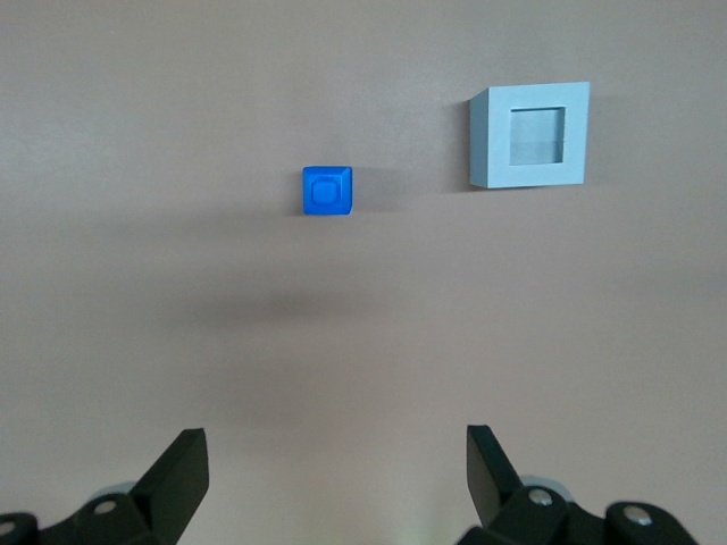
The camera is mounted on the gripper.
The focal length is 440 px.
How much distance separates the camera from the point at (519,102) in cm?
about 39.2 cm

Say the depth of the point at (370,323). In cm, please.
about 52.4 cm

What is the depth value of the point at (610,467) in cm?
about 56.7 cm

